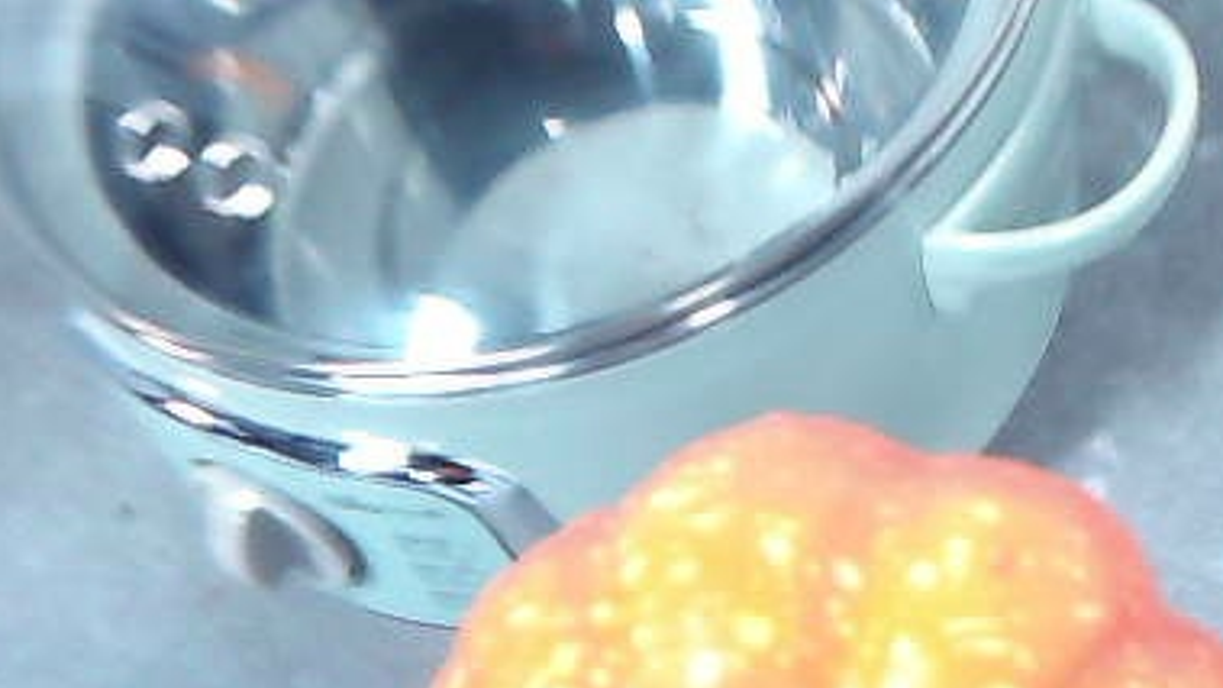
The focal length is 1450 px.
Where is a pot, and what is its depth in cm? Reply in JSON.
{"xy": [479, 201], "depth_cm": 43.8}
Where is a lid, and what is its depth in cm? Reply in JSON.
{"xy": [466, 137], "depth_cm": 43.8}
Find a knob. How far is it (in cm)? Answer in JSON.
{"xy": [266, 534], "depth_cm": 31.2}
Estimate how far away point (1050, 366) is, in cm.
41.2
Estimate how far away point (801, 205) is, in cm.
40.9
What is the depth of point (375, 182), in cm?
42.4
